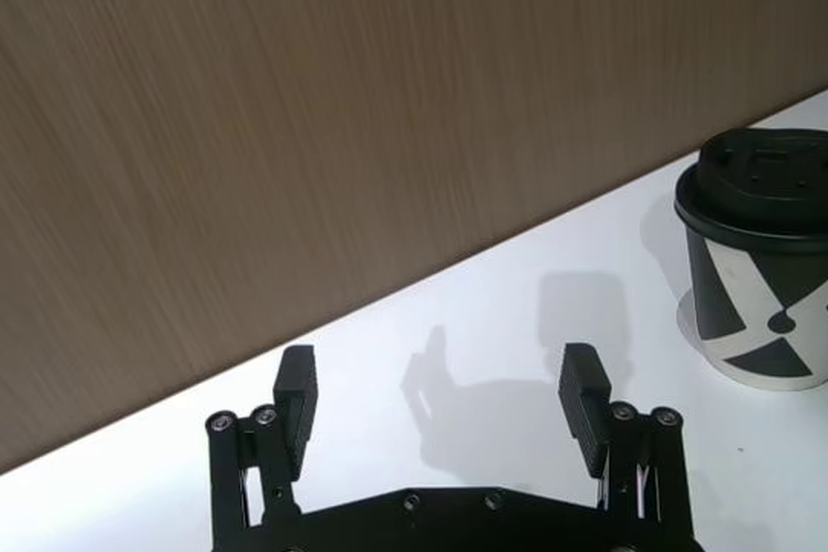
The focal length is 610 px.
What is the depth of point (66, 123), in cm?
29.8
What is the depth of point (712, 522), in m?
0.245
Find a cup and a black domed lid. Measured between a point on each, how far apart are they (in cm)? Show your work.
Cup: at (792, 214), depth ≈ 23.3 cm
Black domed lid: at (764, 190), depth ≈ 24.2 cm
Offset across the image ≈ 1.2 cm
Depth offset = 24.2 - 23.3 = 0.9 cm
Straight-line distance = sqrt(offset across the image^2 + depth offset^2) = sqrt(1.2^2 + 0.9^2) = 1.5 cm
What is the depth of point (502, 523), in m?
0.102
